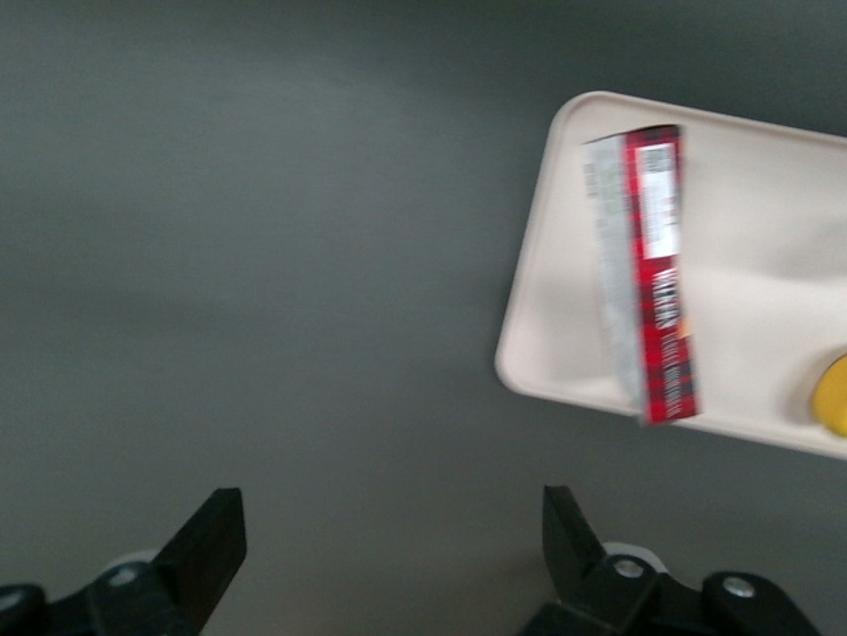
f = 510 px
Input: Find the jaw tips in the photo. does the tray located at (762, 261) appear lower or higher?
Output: In the photo, the tray located at (762, 261) appears higher than the jaw tips.
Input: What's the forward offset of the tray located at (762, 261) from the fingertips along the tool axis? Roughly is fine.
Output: Something like 29 cm.
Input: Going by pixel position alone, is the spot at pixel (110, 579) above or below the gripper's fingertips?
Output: In the image, the spot at pixel (110, 579) is below the gripper's fingertips.
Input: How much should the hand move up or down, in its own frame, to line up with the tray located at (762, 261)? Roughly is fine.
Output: Shift 6 cm up.
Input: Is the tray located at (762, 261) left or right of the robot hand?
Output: That's right.
